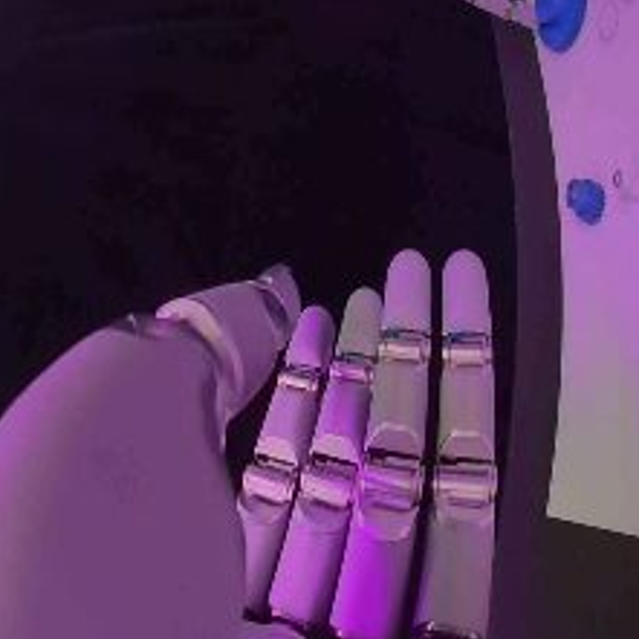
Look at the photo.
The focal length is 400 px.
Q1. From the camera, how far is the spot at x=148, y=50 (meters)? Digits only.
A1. 0.768

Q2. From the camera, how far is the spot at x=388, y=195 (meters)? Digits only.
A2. 0.737

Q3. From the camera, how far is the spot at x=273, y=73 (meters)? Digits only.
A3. 0.778

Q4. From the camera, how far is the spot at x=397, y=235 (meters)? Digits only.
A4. 0.717

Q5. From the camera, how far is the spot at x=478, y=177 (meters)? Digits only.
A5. 0.774

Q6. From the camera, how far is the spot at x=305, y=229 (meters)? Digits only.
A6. 0.700

